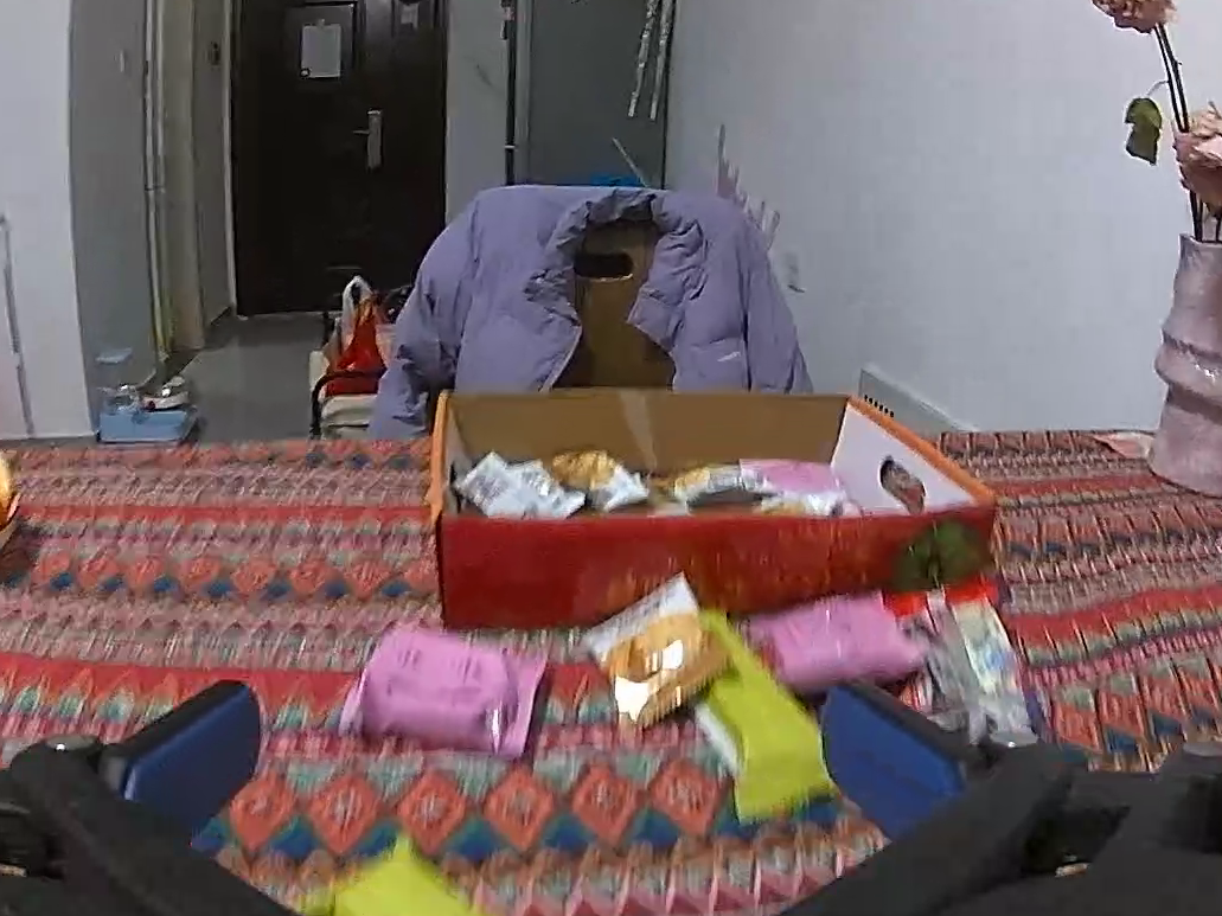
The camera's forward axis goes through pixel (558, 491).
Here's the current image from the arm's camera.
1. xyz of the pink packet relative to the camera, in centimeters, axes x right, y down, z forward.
(-4.2, 9.7, 38.2)
